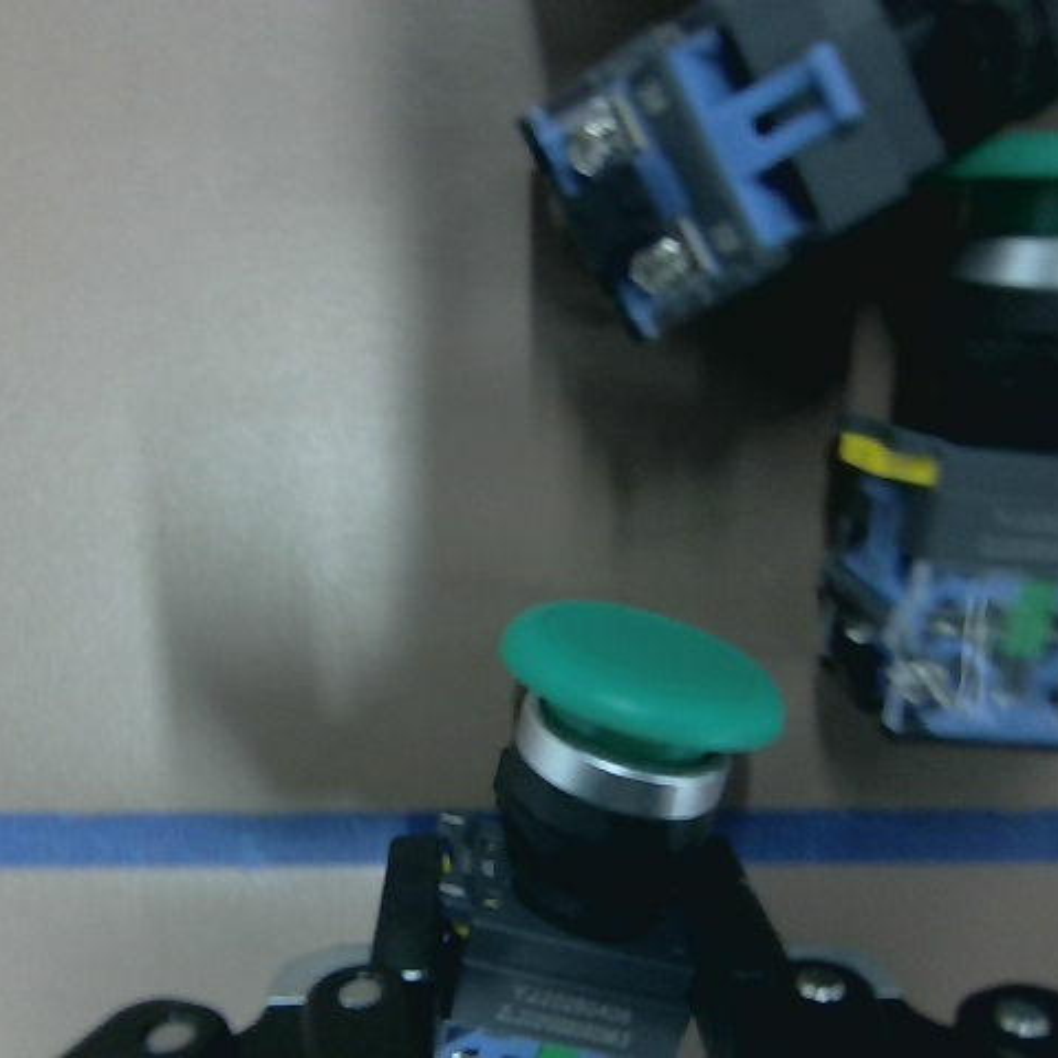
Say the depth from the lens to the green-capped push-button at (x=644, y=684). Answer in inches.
~5.2 inches
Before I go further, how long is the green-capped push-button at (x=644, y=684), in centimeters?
~3.8 centimeters
